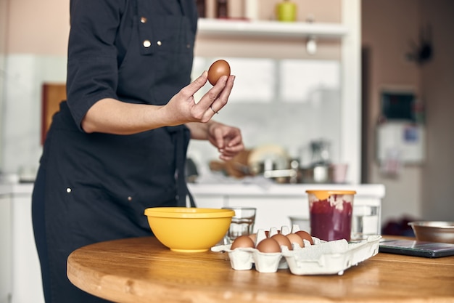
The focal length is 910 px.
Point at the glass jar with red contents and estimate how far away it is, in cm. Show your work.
Position in the image: (331, 213)
Edges: (329, 190), (333, 240)
Size in the image = sqrt((333 - 329)^2 + (240 - 190)^2) = 50 px
Real size: about 10.6 cm
Depth = focal length * real size / size in the image = 910 * 10.6 / 50 = 192.9 cm
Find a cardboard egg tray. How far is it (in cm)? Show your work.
Position in the image: (302, 256)
Edges: (212, 250), (378, 251)
Size in the image = sqrt((378 - 212)^2 + (251 - 250)^2) = 166 px
Real size: about 29.1 cm
Depth = focal length * real size / size in the image = 910 * 29.1 / 166 = 159.5 cm
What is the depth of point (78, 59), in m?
1.996
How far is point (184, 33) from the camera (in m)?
2.299
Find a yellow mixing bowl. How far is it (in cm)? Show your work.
Position in the image: (188, 227)
Edges: (149, 225), (228, 227)
Size in the image = sqrt((228 - 149)^2 + (227 - 225)^2) = 79 px
Real size: about 15.6 cm
Depth = focal length * real size / size in the image = 910 * 15.6 / 79 = 179.7 cm
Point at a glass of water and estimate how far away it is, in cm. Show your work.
Position in the image: (241, 221)
Edges: (231, 240), (249, 207)
Size in the image = sqrt((249 - 231)^2 + (240 - 207)^2) = 38 px
Real size: about 8.2 cm
Depth = focal length * real size / size in the image = 910 * 8.2 / 38 = 196.4 cm
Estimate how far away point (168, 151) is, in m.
2.296
